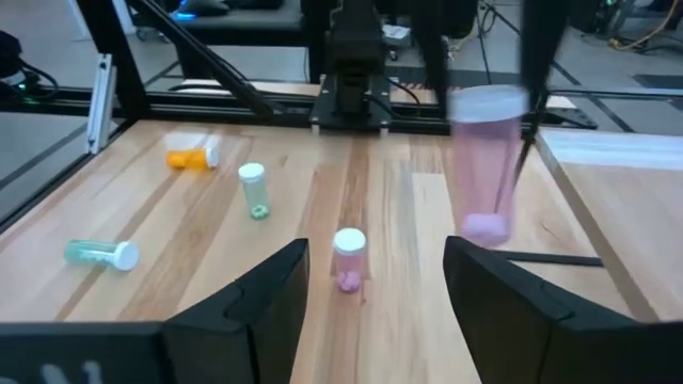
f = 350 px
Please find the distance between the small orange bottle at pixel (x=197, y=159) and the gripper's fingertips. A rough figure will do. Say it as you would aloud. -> forty-two centimetres
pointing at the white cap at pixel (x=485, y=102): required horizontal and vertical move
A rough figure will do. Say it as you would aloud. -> four centimetres to the right; four centimetres up
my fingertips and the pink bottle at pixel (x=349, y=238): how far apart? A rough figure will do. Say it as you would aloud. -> eighteen centimetres
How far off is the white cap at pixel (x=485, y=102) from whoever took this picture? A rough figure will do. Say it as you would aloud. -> twelve centimetres
